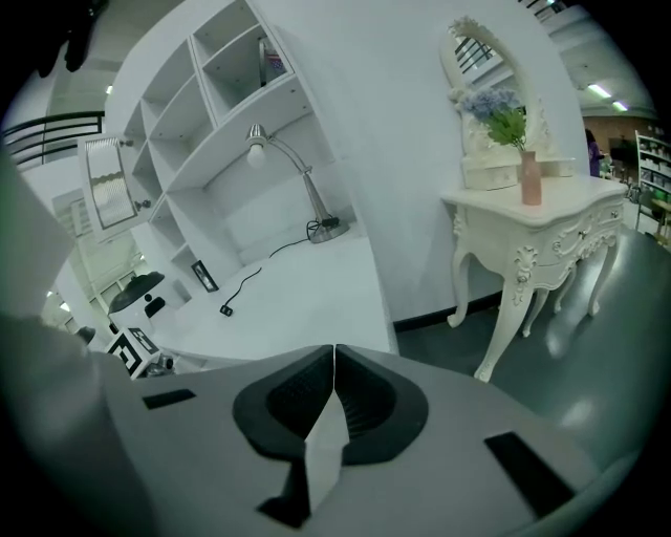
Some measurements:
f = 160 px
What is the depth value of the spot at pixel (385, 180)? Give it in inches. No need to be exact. Around 22 inches.
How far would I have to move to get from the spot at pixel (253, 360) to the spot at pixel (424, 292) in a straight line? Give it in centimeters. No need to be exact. Around 85 centimeters.
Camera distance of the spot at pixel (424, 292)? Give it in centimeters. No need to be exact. Around 78 centimeters.
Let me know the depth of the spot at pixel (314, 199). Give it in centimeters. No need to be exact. Around 51 centimeters.
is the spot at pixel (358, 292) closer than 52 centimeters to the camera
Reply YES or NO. YES.
